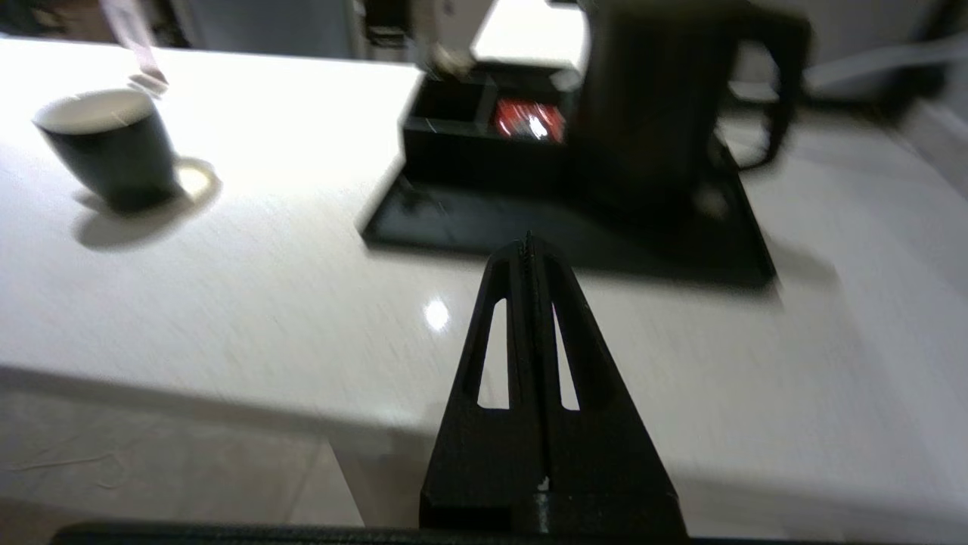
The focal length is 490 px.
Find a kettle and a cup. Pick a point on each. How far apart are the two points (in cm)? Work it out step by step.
Kettle: at (658, 98), depth ≈ 36.6 cm
Cup: at (109, 148), depth ≈ 41.1 cm
Gap across the image ≈ 45.2 cm
Depth gap = 41.1 − 36.6 = 4.5 cm
Total distance = √(gap across the image² + depth gap²) = √(45.2² + 4.5²) = 45.4 cm
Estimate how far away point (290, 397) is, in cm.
31.5
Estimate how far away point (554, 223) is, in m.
0.452
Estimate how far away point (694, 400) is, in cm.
32.2
